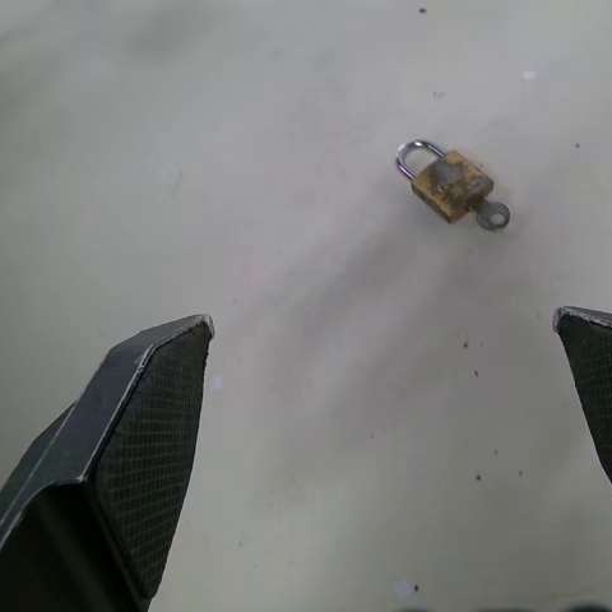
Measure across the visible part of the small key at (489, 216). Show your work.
Physical size ≈ 1.1 cm
Edge pixels: (477, 216), (509, 216)
Size in the image = 509 − 477 = 32 px
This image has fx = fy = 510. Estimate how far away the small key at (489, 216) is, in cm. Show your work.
Distance from the camera = focal length × physical size / size in the image = 510 × 1.1 / 32 = 17.5 cm
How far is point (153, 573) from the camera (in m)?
0.07
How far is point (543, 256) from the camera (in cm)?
17.0
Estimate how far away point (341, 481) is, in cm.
15.1
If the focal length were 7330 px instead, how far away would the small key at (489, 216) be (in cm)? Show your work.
Distance from the camera = focal length × physical size / size in the image = 7330 × 1.1 / 32 = 252.0 cm
